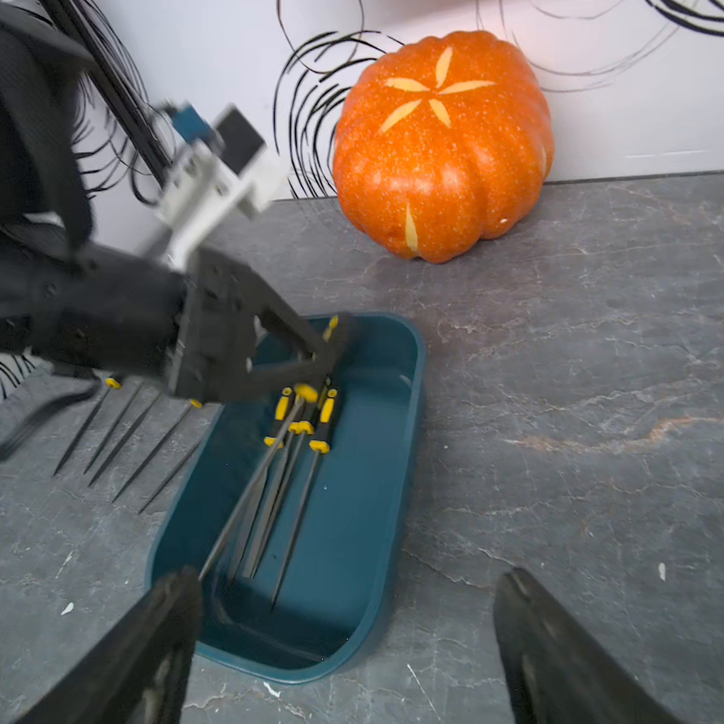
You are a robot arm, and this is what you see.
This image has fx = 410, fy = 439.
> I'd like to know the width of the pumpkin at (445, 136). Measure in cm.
21.2cm
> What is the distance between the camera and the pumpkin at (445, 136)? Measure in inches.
14.7in
